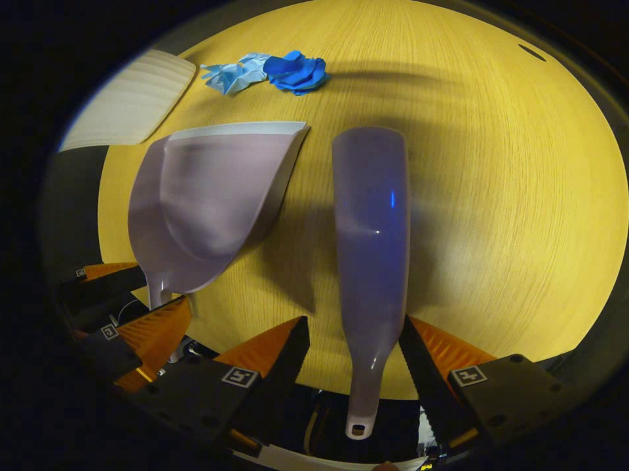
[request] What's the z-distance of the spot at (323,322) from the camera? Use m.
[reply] 0.170 m
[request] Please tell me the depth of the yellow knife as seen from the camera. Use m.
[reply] No yellow knife in view, so I can't say.
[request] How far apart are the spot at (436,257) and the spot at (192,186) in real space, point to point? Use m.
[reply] 0.236 m
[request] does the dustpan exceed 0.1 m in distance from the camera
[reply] yes
